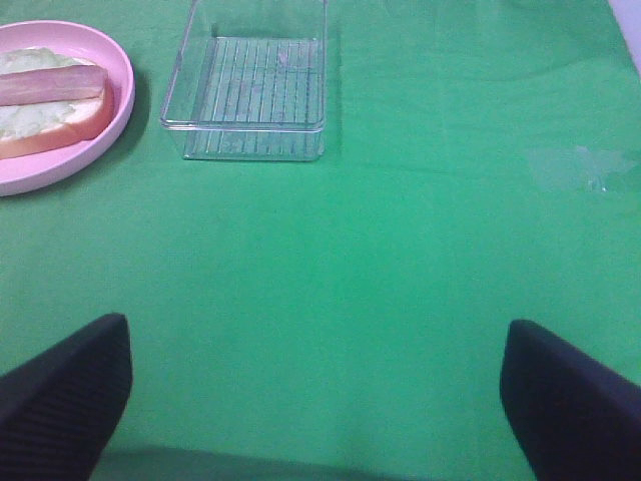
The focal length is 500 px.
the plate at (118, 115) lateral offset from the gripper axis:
16.2 centimeters left
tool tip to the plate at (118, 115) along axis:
32.8 centimeters
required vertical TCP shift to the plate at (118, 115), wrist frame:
0.5 centimeters up
